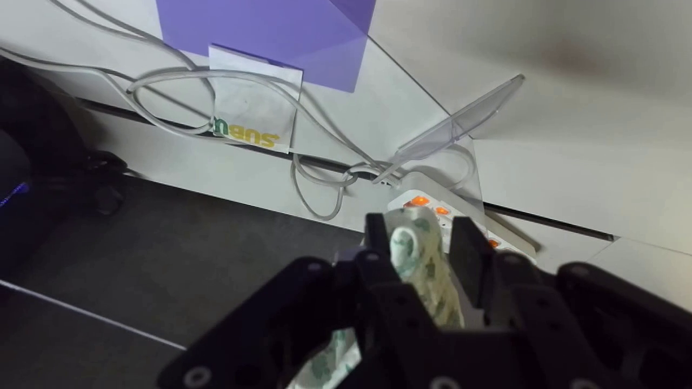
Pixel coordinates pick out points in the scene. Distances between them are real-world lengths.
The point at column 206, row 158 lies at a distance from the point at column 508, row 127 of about 49.1 cm.
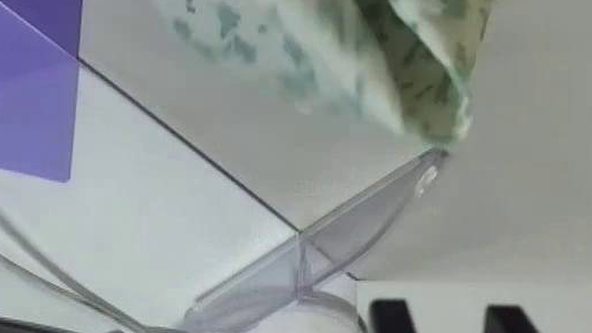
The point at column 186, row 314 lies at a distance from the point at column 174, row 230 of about 6.9 cm.
